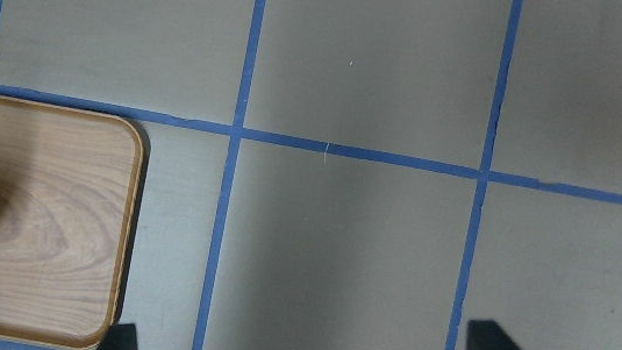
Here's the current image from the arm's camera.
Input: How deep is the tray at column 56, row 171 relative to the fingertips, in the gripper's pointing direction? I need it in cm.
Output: approximately 34.8 centimeters
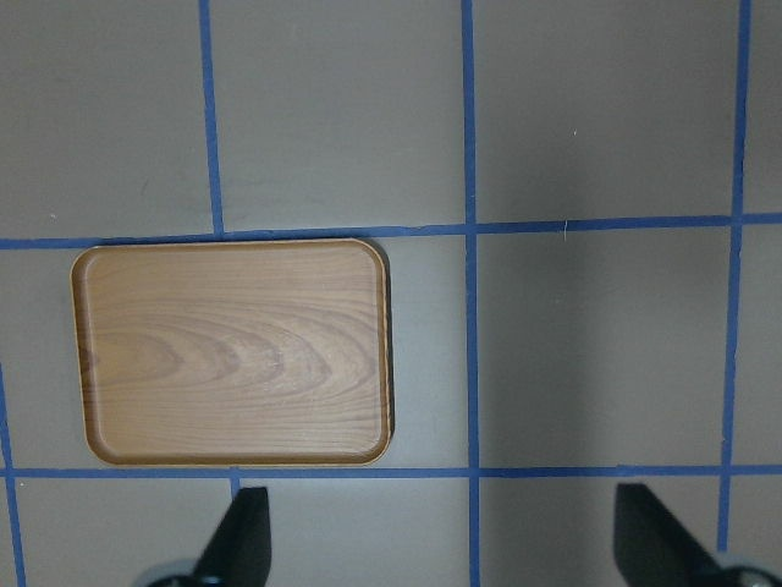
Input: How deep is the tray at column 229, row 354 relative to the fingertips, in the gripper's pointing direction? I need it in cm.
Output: approximately 39.5 centimeters
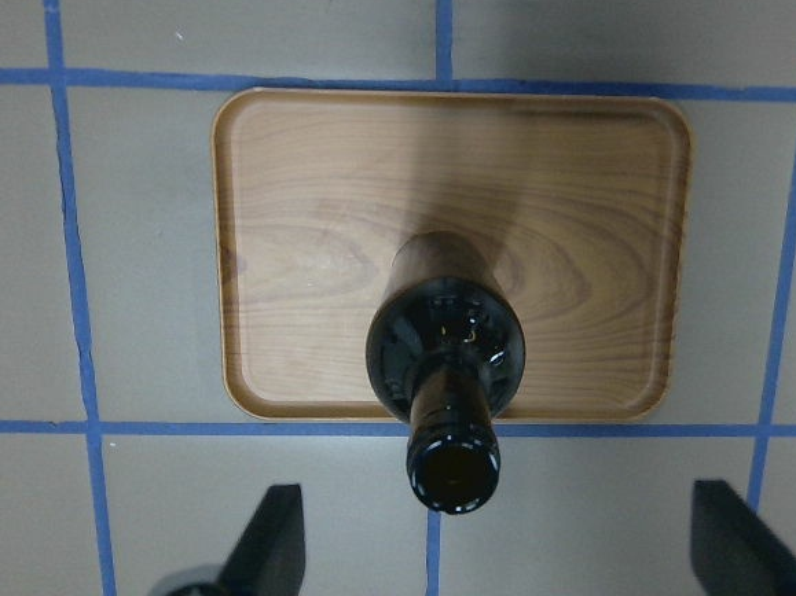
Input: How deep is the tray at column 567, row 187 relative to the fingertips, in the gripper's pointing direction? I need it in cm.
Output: approximately 27.1 centimeters
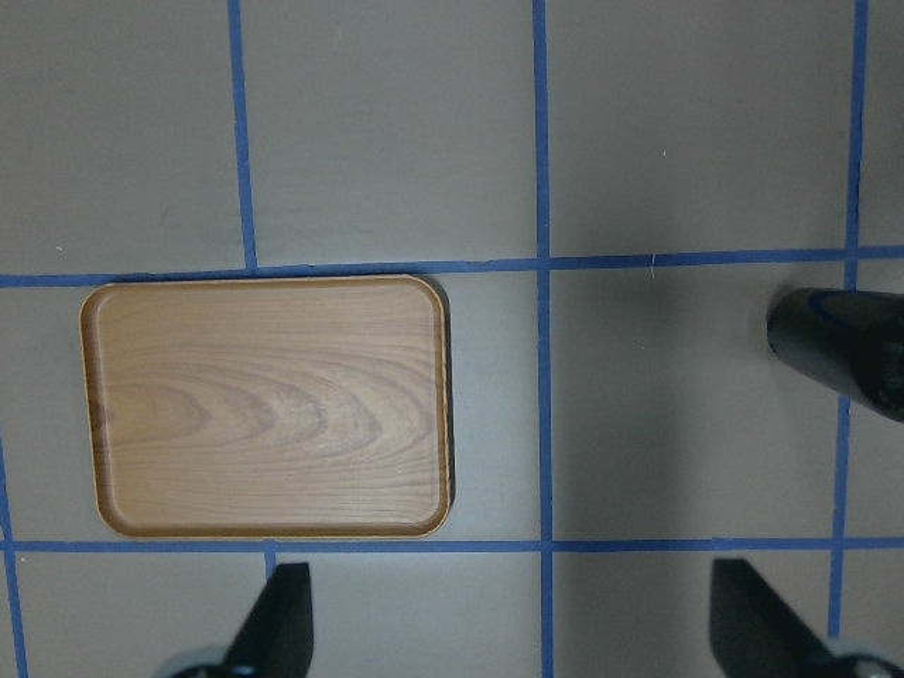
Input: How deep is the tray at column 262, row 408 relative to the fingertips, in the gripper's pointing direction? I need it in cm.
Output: approximately 39.4 centimeters
